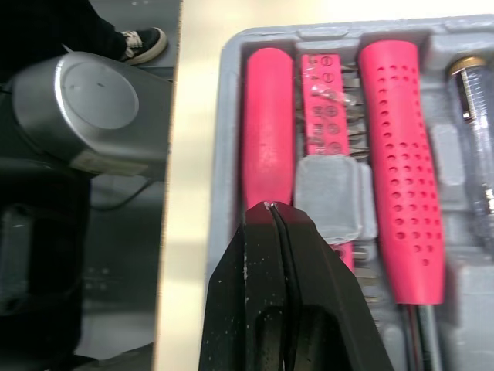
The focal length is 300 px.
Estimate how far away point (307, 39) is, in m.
0.123
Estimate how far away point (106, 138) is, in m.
0.214
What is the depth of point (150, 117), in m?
0.241
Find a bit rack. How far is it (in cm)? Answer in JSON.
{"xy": [325, 100], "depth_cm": 11.8}
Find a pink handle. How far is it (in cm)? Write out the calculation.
Location: (266, 123)
Endpoints: (242, 128), (294, 128)
Size in pixels = 294 - 242 = 52 px
True size ~ 2.0 cm
Distance = focal length * true size / size in pixels = 300 * 2.0 / 52 = 11.5 cm
